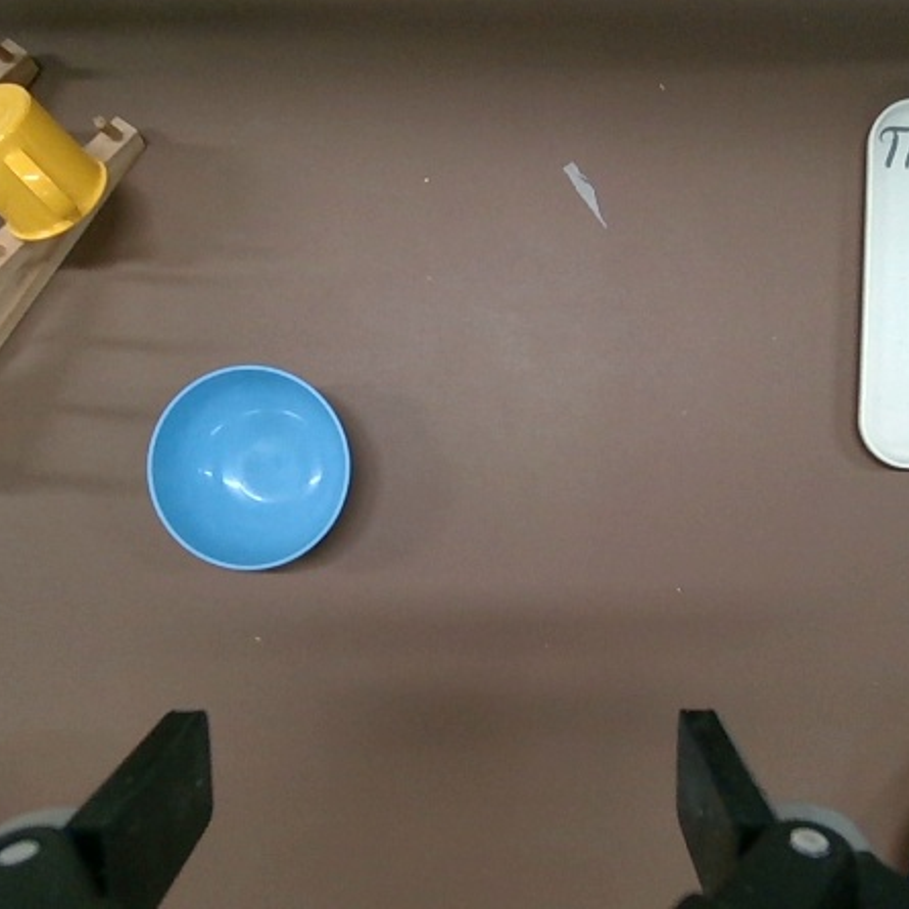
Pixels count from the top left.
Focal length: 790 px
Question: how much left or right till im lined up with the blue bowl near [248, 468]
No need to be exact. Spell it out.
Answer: Seventeen centimetres to the left.

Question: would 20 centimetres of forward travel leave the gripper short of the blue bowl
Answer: Yep.

